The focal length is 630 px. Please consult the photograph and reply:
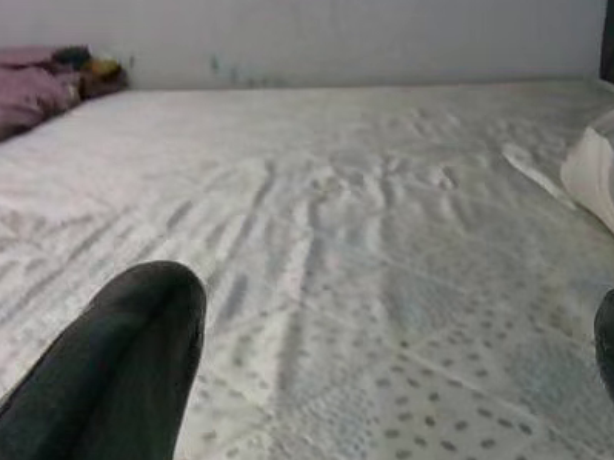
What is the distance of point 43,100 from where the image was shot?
1211 mm

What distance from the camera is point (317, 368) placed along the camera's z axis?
15.49 inches

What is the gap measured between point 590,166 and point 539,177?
0.153 meters

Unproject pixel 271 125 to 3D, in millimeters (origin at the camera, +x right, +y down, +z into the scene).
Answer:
(-57, -175, 1069)

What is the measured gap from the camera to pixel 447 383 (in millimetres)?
370

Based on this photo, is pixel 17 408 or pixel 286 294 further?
pixel 286 294

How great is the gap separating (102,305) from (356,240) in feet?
1.672

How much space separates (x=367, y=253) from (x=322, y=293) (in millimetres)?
85

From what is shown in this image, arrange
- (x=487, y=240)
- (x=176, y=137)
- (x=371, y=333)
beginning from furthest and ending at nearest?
1. (x=176, y=137)
2. (x=487, y=240)
3. (x=371, y=333)

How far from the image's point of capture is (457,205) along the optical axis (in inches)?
26.33

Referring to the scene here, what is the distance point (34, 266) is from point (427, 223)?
0.365m

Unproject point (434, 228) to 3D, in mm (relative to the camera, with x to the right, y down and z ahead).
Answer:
(126, -1, 610)

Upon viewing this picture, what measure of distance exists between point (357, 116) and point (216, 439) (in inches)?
33.17

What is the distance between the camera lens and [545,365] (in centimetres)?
38.3

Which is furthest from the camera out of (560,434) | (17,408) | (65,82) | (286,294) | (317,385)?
(65,82)

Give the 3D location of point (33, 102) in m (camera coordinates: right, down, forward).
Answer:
(-0.489, -0.228, 1.184)

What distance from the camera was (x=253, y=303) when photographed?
48.2 centimetres

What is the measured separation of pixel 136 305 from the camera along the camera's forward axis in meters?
0.084

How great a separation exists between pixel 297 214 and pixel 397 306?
8.95 inches

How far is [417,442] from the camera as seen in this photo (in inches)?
12.76

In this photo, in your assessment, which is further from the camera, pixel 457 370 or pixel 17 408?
pixel 457 370

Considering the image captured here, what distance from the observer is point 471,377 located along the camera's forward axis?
37.4cm

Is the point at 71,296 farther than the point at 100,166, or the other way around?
the point at 100,166
